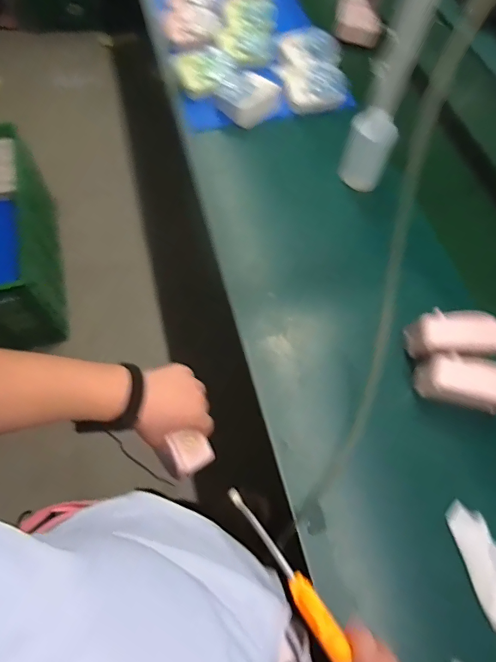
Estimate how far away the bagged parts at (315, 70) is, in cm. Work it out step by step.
Edges: (310, 26), (310, 114)
Actual span ≈ 22.2 cm
Apparent span = 114 − 26 = 88 px
Focal length ≈ 440 px
Distance = focal length × actual span / apparent span = 440 × 22.2 / 88 = 111.0 cm
